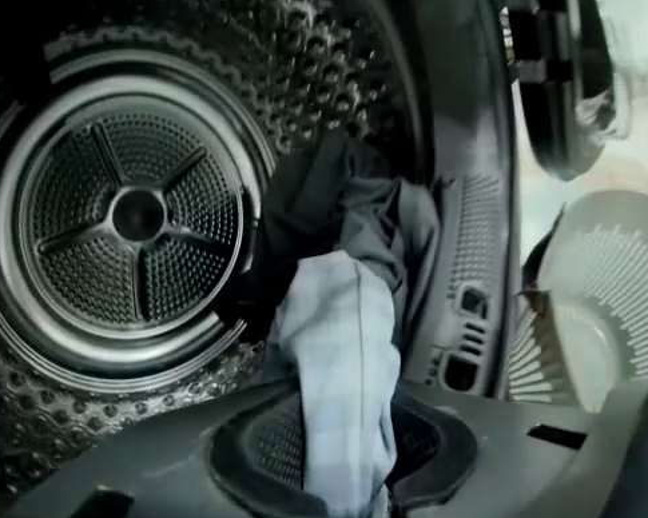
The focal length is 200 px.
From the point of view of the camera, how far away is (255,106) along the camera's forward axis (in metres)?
0.337

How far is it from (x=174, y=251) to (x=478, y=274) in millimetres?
438

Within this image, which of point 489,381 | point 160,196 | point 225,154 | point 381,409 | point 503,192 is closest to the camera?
point 381,409

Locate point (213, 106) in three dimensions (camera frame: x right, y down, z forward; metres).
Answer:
(-0.208, -0.289, 0.308)

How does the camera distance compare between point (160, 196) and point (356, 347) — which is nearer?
point (356, 347)

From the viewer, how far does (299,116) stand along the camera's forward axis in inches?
12.83

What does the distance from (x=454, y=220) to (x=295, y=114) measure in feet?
1.076

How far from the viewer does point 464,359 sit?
4.09 inches

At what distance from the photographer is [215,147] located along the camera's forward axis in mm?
349

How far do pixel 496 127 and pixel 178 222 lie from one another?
46.4cm

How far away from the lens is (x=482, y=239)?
0.140 meters

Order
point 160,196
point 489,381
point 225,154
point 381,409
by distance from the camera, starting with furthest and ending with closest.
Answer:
1. point 225,154
2. point 160,196
3. point 489,381
4. point 381,409

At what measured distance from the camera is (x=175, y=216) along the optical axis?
324mm

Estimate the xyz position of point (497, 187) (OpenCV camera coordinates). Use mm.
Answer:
(156, -68, 145)

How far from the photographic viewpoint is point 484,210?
0.480ft

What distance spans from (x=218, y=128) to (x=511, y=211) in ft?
1.535

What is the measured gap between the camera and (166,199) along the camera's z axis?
1.018ft

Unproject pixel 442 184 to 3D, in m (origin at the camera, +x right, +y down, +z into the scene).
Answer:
(0.115, -0.074, 0.176)

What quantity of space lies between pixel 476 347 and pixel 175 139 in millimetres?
514

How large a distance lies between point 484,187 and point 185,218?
1.458 feet

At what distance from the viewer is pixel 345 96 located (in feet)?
0.869

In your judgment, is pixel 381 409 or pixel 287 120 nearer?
pixel 381 409

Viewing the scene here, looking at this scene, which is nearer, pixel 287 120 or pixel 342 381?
pixel 342 381
